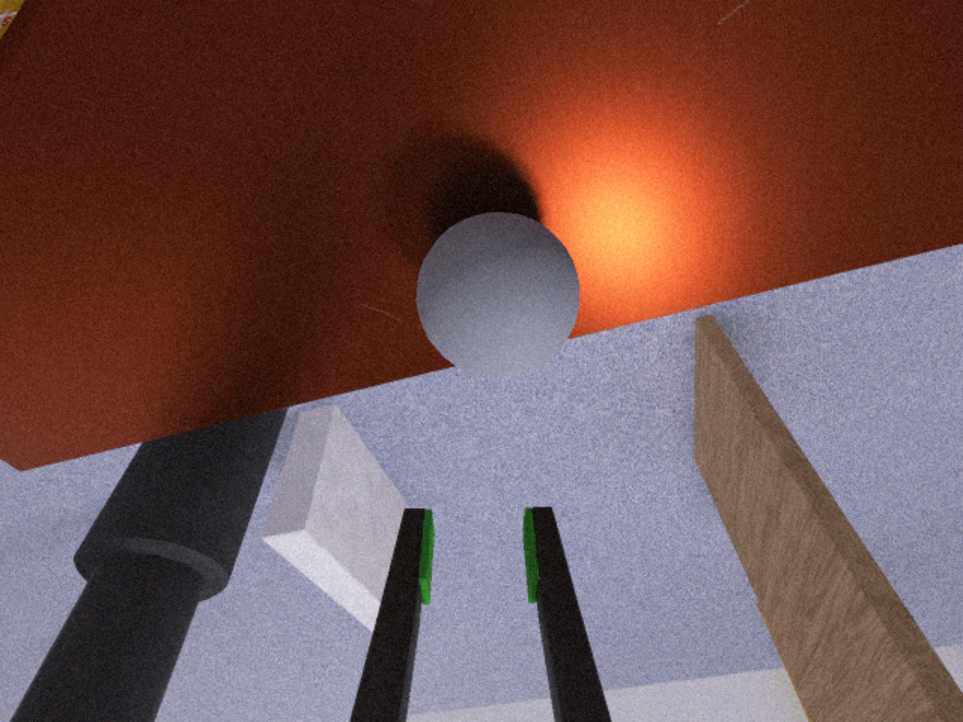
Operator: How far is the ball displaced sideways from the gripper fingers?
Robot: 0.7cm right
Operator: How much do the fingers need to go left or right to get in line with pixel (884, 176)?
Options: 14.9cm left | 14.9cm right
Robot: 14.9cm right
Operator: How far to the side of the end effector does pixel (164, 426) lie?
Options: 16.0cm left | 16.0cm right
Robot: 16.0cm left
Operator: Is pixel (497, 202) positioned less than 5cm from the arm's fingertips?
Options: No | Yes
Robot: No
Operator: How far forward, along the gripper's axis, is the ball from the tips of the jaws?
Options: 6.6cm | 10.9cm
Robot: 6.6cm
